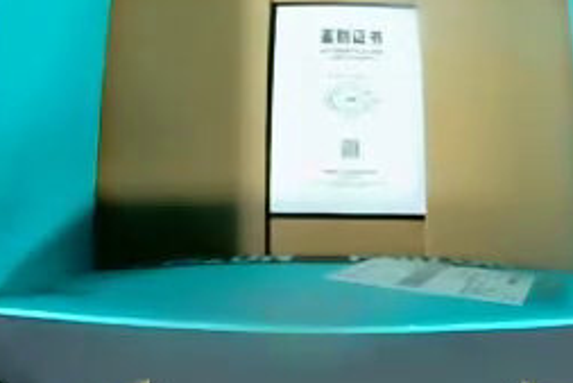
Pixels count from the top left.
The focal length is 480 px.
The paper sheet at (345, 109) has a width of 4.5 inches.
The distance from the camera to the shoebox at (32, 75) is 9.5 inches.
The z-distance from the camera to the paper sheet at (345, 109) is 13.7 inches.
